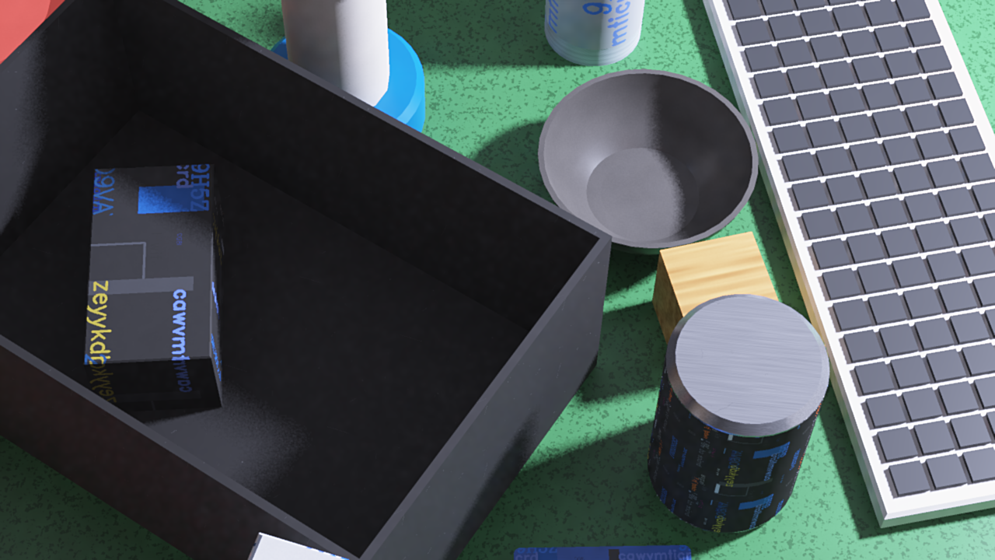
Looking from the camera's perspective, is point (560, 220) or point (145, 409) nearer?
point (560, 220)

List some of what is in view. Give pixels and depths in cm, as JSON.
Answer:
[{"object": "keyboard", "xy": [882, 229], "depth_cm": 102.0}, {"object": "box", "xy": [155, 288], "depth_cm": 94.6}]

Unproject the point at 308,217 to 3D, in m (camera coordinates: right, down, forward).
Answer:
(-0.101, -0.034, 1.031)

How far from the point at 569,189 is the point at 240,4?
9.15 inches

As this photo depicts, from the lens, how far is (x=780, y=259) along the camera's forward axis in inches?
40.35

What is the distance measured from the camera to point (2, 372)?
0.880m

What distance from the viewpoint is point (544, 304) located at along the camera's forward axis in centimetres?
96.4

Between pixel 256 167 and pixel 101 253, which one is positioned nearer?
pixel 101 253

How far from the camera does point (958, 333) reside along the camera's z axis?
38.68 inches

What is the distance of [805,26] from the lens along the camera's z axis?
42.86 inches

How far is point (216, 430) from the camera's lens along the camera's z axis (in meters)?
0.962

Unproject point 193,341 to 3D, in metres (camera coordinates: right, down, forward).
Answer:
(-0.147, 0.030, 0.930)

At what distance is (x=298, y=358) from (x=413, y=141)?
13.9 cm

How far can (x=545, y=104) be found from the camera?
3.535 feet

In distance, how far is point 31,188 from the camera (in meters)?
1.008

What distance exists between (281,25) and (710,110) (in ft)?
0.835

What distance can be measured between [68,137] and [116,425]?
0.759ft
